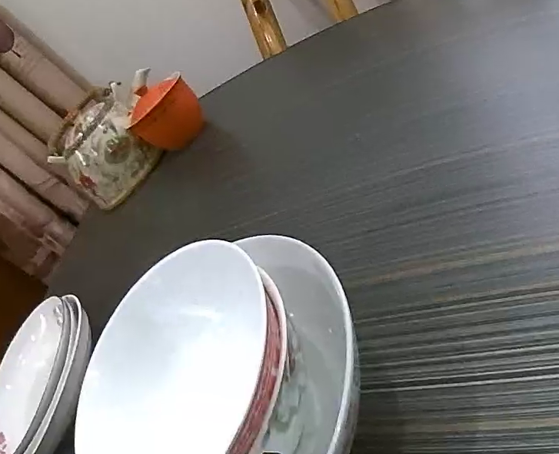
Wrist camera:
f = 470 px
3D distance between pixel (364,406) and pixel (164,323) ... 0.091 metres
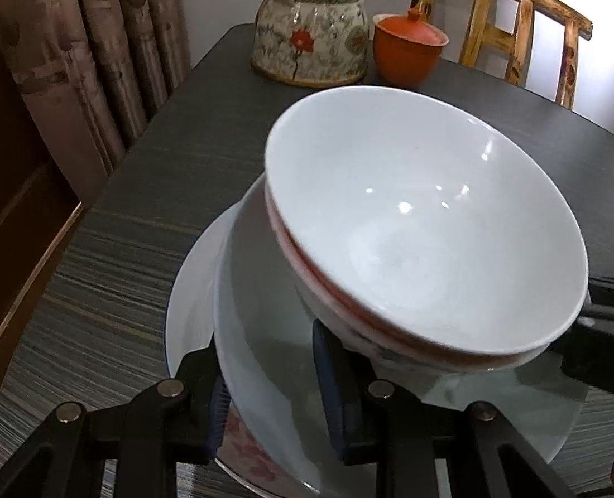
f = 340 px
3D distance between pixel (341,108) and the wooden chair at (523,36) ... 0.598 metres
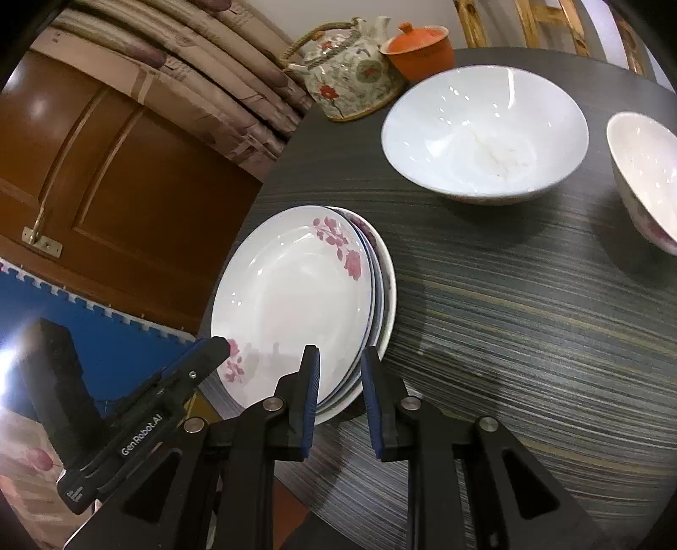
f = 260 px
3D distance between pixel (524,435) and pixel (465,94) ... 0.247 metres
